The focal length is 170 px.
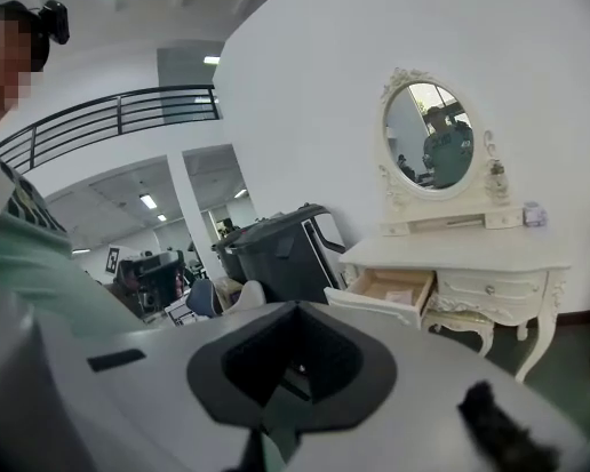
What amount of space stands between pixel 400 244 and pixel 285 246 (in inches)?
23.58

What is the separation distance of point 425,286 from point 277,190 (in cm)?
167.3

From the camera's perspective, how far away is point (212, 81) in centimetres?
221.8

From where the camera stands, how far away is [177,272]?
29.5cm

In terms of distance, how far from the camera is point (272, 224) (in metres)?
0.975

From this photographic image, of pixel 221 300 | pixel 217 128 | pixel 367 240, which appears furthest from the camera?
pixel 217 128

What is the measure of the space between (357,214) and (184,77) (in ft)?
12.684

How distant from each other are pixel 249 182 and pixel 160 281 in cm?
225.8

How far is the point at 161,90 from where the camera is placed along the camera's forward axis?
1754 mm

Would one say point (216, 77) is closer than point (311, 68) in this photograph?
No

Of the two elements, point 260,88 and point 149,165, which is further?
point 149,165

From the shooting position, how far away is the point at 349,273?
0.928 m

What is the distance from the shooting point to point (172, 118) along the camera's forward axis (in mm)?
1928

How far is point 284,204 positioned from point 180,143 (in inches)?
67.88

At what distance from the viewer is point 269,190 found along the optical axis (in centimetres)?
201.6

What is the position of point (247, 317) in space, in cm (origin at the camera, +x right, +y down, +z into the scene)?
(-2.5, 4.4, 8.8)

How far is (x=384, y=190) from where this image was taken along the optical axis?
0.958m

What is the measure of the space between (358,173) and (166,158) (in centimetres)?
239.2

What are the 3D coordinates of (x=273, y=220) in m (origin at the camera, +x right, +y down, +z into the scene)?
(-0.128, -0.096, 1.030)

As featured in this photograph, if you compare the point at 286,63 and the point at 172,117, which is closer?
the point at 286,63

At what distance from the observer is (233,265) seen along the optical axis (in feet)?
4.785

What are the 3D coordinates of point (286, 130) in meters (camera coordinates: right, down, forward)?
(-0.082, -0.959, 1.399)

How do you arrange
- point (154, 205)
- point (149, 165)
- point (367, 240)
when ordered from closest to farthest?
point (367, 240) < point (149, 165) < point (154, 205)
